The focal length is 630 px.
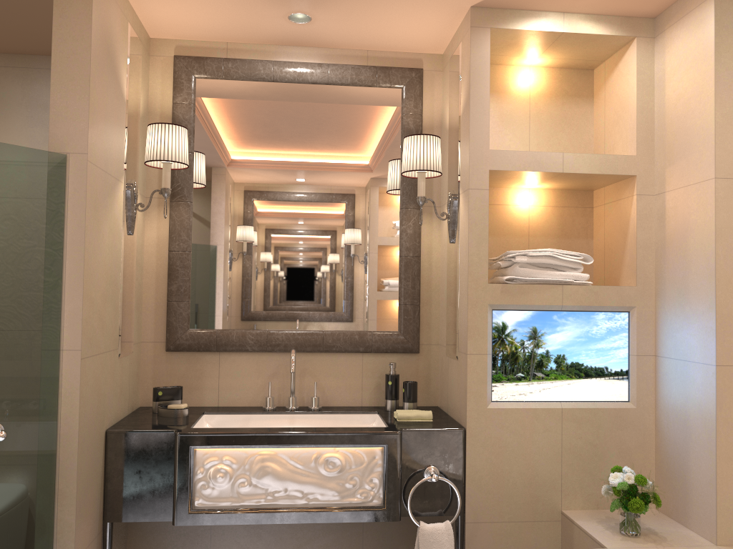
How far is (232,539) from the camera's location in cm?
267

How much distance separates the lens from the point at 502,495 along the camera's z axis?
7.98 ft

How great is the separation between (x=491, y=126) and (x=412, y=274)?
76cm

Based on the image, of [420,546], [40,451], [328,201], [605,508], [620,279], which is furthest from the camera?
[40,451]

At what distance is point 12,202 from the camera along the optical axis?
4553 mm

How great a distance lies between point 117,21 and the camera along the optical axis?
235 centimetres

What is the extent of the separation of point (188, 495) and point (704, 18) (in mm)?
2494

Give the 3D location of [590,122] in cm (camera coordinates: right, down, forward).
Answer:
(103, -70, 292)

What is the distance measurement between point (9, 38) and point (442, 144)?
2028mm

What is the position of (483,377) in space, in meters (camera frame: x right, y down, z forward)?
(0.45, 0.40, 2.44)

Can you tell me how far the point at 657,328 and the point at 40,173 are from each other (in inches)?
167

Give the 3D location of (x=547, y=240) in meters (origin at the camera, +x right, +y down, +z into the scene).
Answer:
(0.82, -0.15, 2.88)

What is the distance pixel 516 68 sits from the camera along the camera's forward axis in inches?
114

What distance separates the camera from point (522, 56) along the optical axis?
2787 mm

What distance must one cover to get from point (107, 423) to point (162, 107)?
1393 mm

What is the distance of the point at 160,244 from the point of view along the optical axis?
2.82 m

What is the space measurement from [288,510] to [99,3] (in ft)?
6.17

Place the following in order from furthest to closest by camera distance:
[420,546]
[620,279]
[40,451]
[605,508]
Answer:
[40,451]
[620,279]
[605,508]
[420,546]

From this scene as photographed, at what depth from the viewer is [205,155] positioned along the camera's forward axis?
9.29ft

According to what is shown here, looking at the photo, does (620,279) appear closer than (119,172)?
No

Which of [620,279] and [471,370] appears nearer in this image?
[471,370]

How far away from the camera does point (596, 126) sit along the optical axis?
2890 millimetres

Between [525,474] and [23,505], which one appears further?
[23,505]
